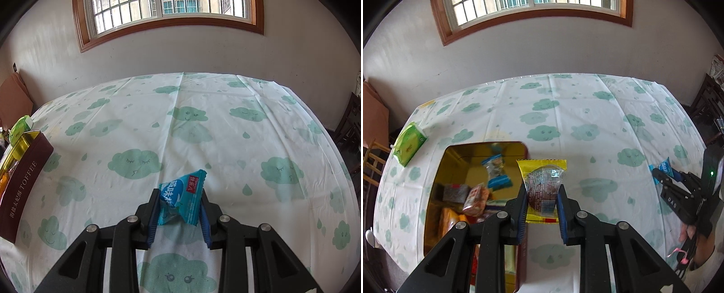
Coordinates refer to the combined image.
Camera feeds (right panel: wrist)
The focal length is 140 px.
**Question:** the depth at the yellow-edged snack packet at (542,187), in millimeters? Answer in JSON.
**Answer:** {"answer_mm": 102}

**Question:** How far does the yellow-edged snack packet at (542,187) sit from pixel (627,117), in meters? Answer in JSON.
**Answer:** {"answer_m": 0.317}

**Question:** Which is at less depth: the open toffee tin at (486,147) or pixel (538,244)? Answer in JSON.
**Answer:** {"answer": "pixel (538,244)"}

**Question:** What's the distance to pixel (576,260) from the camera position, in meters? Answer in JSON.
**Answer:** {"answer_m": 0.158}

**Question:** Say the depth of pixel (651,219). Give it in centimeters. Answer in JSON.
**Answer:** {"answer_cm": 17.0}

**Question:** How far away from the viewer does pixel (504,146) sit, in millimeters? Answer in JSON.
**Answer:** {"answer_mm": 234}

